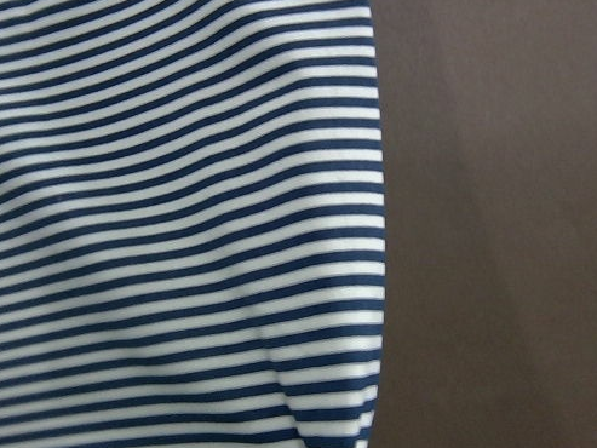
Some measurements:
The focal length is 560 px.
Operator: What is the true 3D distance from the spot at (511, 53) to the spot at (127, 250)?
Robot: 0.135 m
Operator: Camera distance of the spot at (453, 188)?
Robot: 0.176 m
Operator: Distance of the spot at (76, 371) from the lens?
Robot: 0.176 m
Operator: Estimate how far from the lens the spot at (127, 250) is.
Robot: 0.175 m
Operator: Q: distance between the spot at (76, 371) and the spot at (453, 188)?
Robot: 0.131 m
Operator: how far the spot at (210, 12) from the spot at (162, 194)
Robot: 0.061 m
Operator: quick q: the spot at (162, 194) under 0.31 m from the cam?
Robot: Yes
Operator: distance from camera to the spot at (210, 12)?
Robot: 0.178 m
